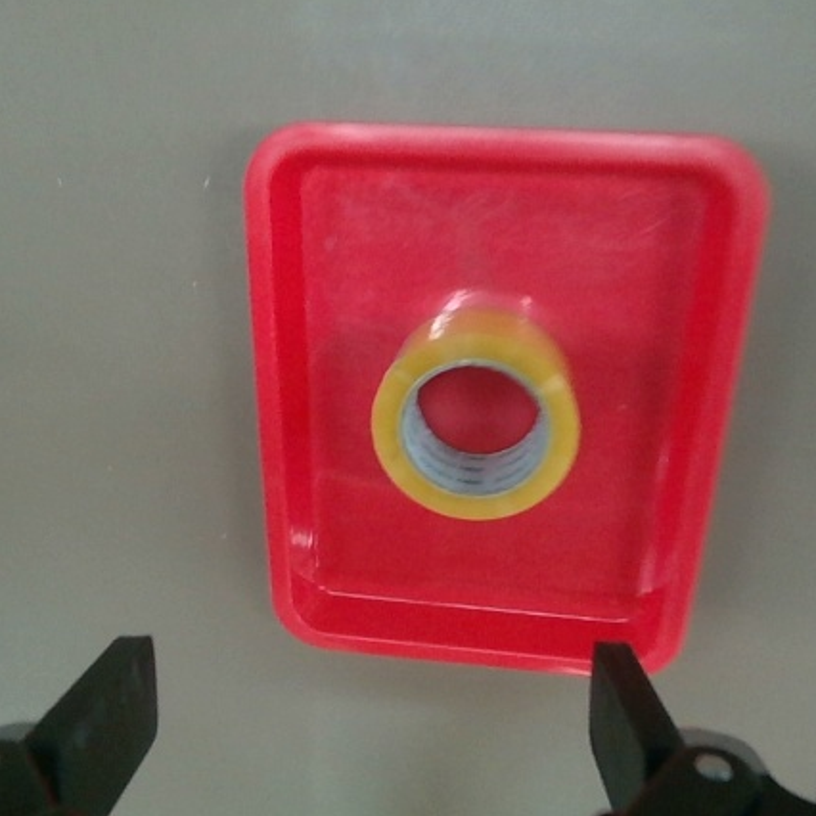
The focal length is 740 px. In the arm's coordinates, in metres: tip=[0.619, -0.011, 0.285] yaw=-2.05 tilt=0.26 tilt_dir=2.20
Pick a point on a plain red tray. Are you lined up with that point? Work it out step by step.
Plain red tray: at (627, 234)
Going straight down, the gripper lands at: (459, 349)
Gap right in the image: about 0.087 m
Gap up in the image: about 0.053 m
Image right, in the arm's axes = (cos(yaw), sin(yaw)) = (cos(-2.05), sin(-2.05)) = (-0.461, -0.887)
Image up, in the arm's axes = (-sin(yaw), cos(yaw)) = (0.887, -0.461)
Move = gap right * image right + gap up * image up = 0.087 * (-0.461, -0.887) + 0.053 * (0.887, -0.461) = (0.007, -0.102) m
Goal = tip + move = (0.619, -0.011) + (0.007, -0.102) = (0.626, -0.113) m
Length of the move = sqrt(0.007^2 + (-0.102)^2) = 0.102 m
Lined up (within 0.02 m)? 0.102 >= 0.02, so no
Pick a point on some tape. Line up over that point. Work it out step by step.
Tape: at (456, 483)
Going straight down, the gripper lands at: (459, 349)
Gap right in the image: about -0.002 m
Gap up in the image: about -0.083 m
Image right, in the arm's axes = (cos(yaw), sin(yaw)) = (cos(-2.05), sin(-2.05)) = (-0.461, -0.887)
Image up, in the arm's axes = (-sin(yaw), cos(yaw)) = (0.887, -0.461)
Move = gap right * image right + gap up * image up = -0.002 * (-0.461, -0.887) + (-0.083) * (0.887, -0.461) = (-0.073, 0.040) m
Goal = tip + move = (0.619, -0.011) + (-0.073, 0.040) = (0.546, 0.029) m
Length of the move = sqrt((-0.073)^2 + 0.040^2) = 0.083 m
Already lined up (within 0.02 m)? 0.083 >= 0.02, so no
